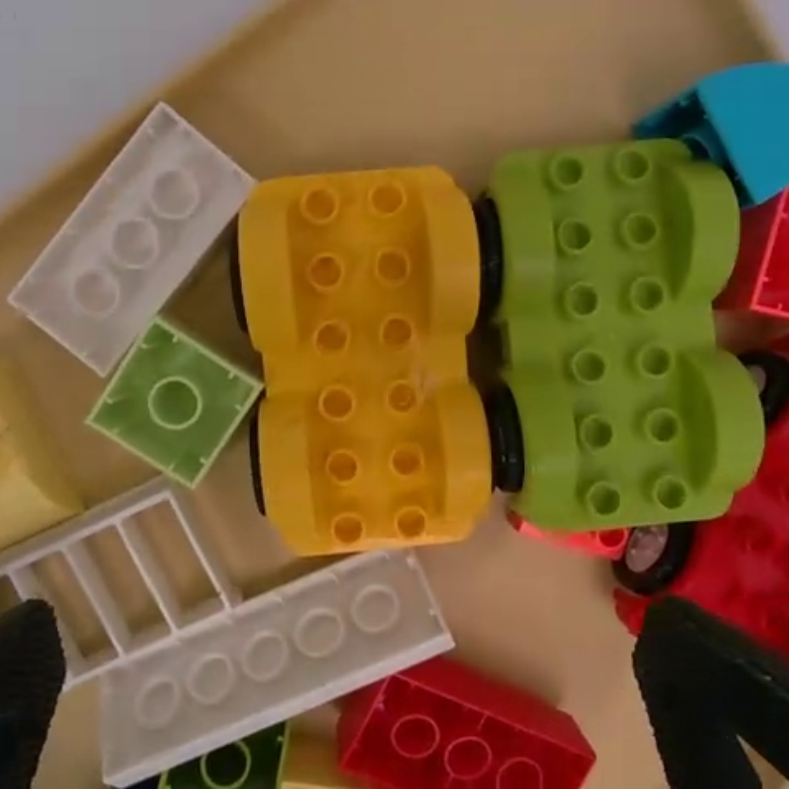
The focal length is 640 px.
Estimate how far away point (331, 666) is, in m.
0.168
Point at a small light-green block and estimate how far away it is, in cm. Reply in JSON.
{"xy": [173, 400], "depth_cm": 16.4}
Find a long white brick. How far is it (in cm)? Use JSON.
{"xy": [286, 659], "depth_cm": 17.3}
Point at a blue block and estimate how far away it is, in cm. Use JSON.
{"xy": [770, 130], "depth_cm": 15.2}
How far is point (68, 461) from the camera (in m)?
0.184
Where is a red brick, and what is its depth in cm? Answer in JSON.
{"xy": [466, 730], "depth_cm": 17.6}
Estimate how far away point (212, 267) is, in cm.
17.9
